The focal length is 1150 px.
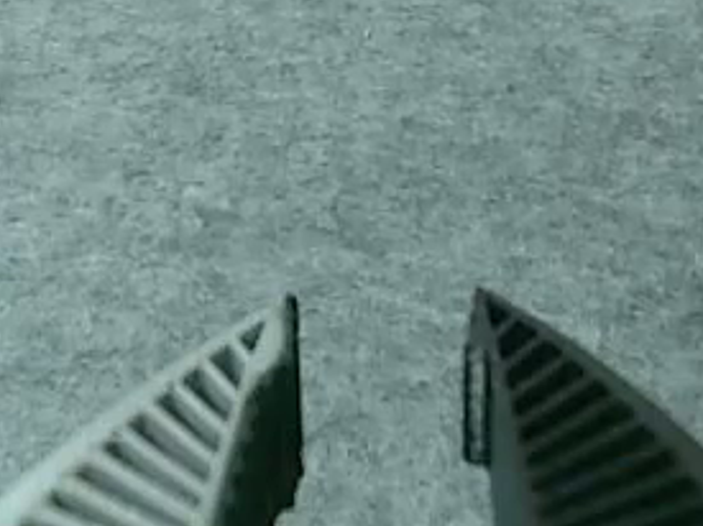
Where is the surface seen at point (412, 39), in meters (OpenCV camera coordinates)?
(0.019, -0.071, 0.362)

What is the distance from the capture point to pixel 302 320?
28.5 cm

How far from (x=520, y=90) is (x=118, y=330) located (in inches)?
5.44

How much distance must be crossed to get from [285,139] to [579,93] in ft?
0.29

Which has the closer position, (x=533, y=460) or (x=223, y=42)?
(x=533, y=460)

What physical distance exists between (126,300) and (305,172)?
6.2cm

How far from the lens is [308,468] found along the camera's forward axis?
25.7 centimetres

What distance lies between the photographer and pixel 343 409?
0.876ft

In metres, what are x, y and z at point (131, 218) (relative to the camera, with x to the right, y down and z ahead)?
(-0.058, -0.012, 0.313)

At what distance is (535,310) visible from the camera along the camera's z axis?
28.4 centimetres

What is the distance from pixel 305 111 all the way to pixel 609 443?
0.25 meters

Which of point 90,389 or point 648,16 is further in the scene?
point 648,16

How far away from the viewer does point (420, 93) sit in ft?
1.12

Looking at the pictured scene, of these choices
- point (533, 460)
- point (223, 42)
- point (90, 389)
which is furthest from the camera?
point (223, 42)

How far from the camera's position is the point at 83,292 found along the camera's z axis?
0.970ft

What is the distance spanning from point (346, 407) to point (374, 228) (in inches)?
2.24

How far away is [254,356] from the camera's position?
0.12m

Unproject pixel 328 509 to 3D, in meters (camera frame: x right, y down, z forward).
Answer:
(-0.005, 0.051, 0.251)

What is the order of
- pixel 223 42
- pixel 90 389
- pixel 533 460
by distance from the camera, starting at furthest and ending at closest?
pixel 223 42 → pixel 90 389 → pixel 533 460

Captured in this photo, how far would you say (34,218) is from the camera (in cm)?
31.4

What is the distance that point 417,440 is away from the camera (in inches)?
10.27

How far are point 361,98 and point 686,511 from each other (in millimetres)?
261
